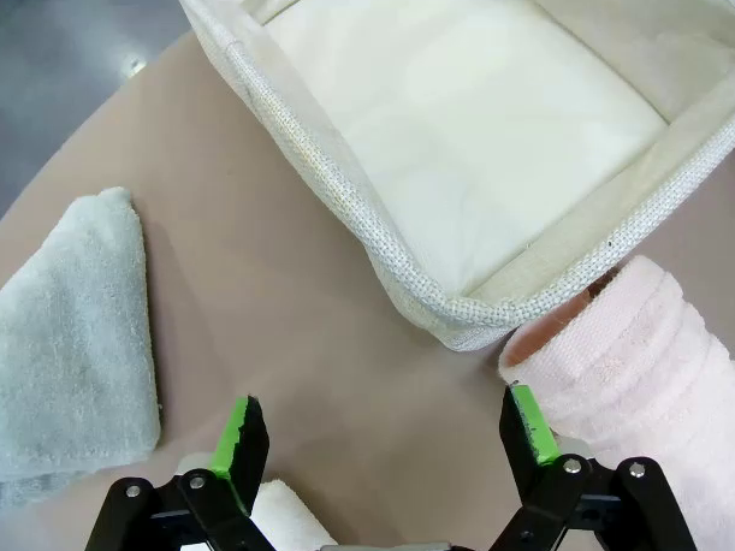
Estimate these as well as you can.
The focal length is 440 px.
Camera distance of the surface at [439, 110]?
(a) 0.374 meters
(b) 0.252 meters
b
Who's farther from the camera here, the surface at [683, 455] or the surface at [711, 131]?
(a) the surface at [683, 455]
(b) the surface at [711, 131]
a
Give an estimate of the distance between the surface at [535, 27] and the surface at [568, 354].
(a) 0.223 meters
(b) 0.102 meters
a
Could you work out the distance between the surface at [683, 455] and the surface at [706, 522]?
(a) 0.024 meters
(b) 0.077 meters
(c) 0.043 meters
c
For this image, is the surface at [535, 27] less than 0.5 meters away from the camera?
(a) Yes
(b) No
a
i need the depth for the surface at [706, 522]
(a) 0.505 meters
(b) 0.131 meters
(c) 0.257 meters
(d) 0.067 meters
b
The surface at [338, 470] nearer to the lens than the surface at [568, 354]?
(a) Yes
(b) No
b
